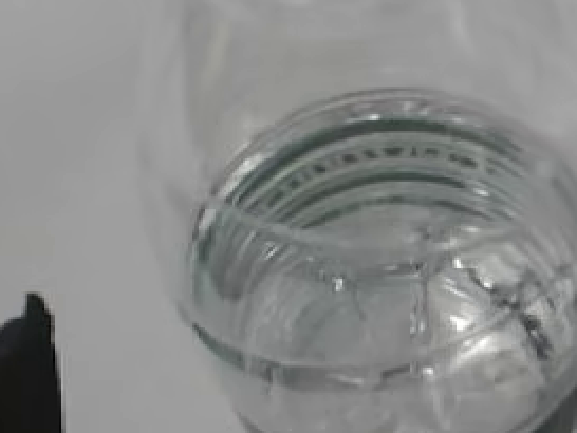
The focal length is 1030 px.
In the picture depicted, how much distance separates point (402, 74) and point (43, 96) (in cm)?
9.9

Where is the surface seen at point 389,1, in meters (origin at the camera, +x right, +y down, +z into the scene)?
(0.028, -0.061, 0.287)

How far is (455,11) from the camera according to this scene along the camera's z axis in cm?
28.3

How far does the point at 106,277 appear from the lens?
0.830 feet

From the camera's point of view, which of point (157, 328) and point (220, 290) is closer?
point (220, 290)

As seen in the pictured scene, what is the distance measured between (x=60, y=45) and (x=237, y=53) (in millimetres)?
52

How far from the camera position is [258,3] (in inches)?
11.55

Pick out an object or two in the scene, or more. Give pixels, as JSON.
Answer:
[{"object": "bottle", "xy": [379, 322]}]

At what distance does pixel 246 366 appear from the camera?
0.142 metres

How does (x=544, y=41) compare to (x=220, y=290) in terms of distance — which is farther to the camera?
(x=544, y=41)

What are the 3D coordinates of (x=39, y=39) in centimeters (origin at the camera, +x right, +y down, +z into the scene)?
(-7.2, -5.1, 29.9)

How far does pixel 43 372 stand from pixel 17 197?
0.534 feet

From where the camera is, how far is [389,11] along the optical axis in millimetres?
285

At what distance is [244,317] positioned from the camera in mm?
143

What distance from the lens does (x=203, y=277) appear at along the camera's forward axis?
0.150 meters

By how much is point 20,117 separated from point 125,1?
0.156 feet

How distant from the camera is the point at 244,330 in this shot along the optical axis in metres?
0.143
